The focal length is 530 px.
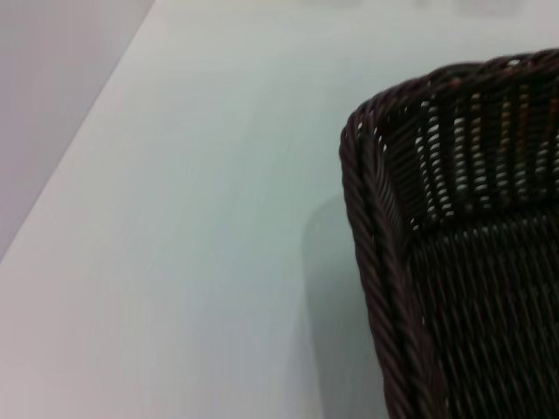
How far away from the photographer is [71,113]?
476 millimetres

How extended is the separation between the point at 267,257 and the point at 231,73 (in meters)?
0.207

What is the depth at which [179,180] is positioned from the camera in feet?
1.391

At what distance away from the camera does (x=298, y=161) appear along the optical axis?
0.406m

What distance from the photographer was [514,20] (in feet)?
1.441

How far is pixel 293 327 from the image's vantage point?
1.070 ft

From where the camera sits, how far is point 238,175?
412mm

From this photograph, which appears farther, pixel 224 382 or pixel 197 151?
pixel 197 151

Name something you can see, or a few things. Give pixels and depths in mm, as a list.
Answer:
- basket (471,287): 305 mm
- table (201,218): 395 mm

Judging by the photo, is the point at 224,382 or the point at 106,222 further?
the point at 106,222

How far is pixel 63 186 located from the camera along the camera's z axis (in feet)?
1.477

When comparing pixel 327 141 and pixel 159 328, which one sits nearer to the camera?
pixel 159 328

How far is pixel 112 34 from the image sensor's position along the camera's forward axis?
20.74 inches

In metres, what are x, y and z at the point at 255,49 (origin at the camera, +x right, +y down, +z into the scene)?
(-0.017, -0.153, 0.502)

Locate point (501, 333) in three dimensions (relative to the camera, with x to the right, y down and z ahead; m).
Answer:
(0.121, 0.065, 0.286)

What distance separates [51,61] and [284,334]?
0.303 metres

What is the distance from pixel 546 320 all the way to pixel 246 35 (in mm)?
368

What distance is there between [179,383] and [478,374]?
169mm
